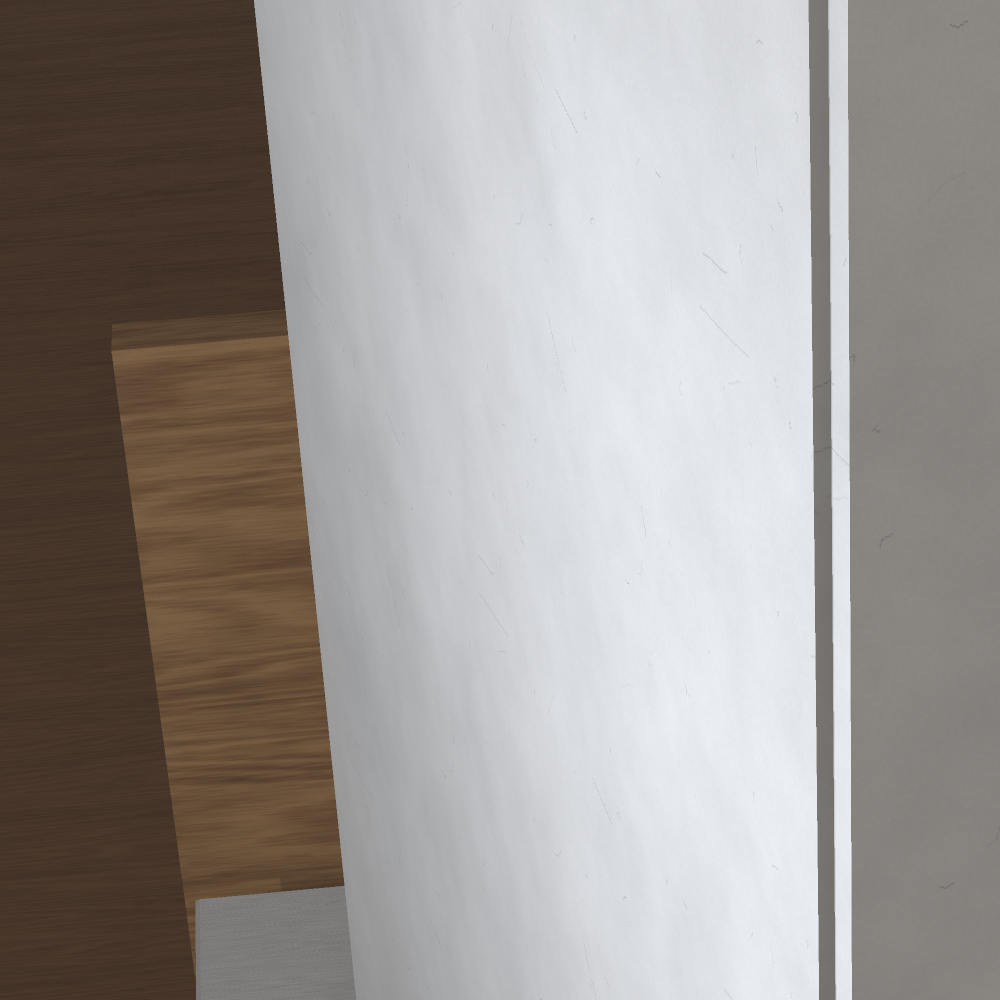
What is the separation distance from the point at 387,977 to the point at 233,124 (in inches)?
103.87

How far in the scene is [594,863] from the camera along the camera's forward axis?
2.905 feet

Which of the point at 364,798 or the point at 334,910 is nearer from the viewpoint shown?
the point at 364,798

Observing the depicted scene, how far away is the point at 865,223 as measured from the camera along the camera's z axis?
2.021 ft

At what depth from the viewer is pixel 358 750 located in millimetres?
1181

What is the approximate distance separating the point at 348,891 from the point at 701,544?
55.3 cm

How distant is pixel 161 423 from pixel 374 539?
29.5 centimetres

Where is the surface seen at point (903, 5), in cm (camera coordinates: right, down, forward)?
(6.7, -8.2, 59.6)

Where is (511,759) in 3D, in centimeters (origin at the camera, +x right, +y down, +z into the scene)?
(0.3, 6.9, 95.4)

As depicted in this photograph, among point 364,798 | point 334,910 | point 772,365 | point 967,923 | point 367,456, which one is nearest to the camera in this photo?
point 772,365

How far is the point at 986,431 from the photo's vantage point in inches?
25.47

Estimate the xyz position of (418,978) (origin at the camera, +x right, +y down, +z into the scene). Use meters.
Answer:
(-0.026, 0.155, 1.162)

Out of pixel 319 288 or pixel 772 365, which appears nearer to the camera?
pixel 772 365

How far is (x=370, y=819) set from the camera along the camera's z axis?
1187mm

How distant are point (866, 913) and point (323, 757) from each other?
759 mm

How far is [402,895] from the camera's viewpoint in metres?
1.158

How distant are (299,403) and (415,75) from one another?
0.272m

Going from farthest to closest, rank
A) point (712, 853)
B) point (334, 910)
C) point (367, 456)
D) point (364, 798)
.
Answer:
point (334, 910) > point (364, 798) > point (367, 456) > point (712, 853)

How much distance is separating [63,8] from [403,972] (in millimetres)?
2993

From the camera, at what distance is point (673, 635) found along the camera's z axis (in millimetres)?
769

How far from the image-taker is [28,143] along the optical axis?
12.389ft

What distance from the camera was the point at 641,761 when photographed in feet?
2.685
